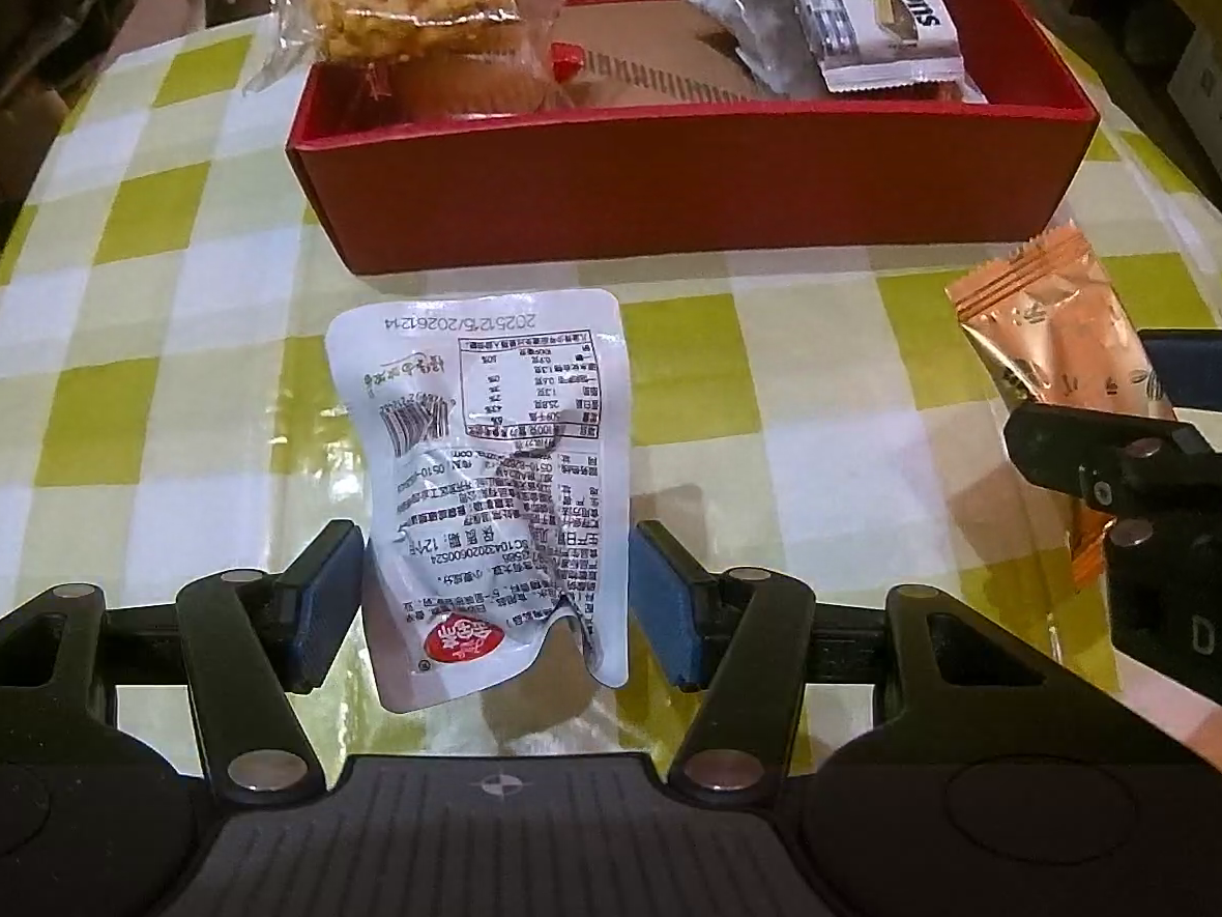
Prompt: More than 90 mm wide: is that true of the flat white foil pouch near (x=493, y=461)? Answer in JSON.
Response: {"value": false}

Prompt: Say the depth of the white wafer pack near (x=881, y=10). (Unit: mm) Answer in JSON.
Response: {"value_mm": 245}

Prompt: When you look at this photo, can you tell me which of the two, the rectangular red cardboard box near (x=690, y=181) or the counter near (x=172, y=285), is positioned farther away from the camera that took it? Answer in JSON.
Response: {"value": "counter"}

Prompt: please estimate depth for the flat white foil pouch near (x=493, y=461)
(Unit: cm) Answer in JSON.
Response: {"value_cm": 15.2}

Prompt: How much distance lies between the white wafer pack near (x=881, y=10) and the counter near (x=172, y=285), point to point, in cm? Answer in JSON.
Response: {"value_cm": 30.7}

